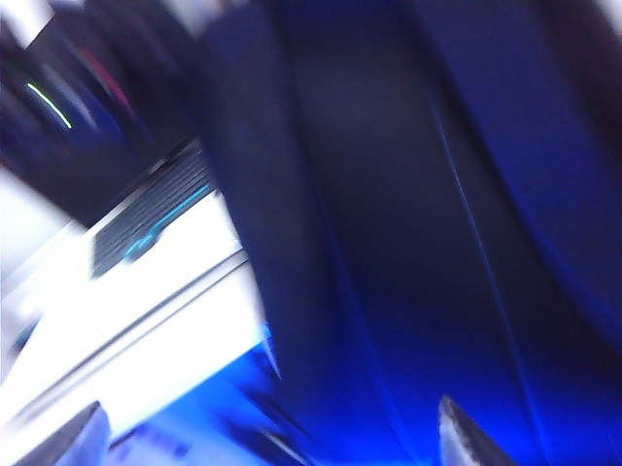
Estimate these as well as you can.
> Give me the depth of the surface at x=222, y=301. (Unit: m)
0.693
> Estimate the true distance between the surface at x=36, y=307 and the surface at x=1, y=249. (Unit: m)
0.176
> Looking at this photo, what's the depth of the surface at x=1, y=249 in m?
1.150
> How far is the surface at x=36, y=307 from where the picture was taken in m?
1.188
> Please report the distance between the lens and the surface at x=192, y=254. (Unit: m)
0.750
